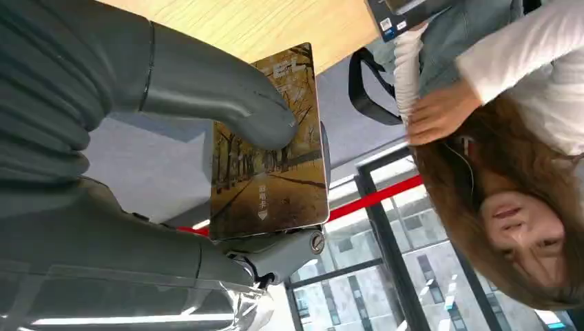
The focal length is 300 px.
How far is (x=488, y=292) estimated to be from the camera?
2807 mm

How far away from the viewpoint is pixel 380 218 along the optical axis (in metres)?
3.423

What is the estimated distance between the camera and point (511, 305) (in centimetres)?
268.7

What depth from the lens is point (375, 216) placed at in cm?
344.2

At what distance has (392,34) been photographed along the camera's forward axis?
524 mm

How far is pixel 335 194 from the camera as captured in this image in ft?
12.690

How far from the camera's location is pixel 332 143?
289.2 centimetres
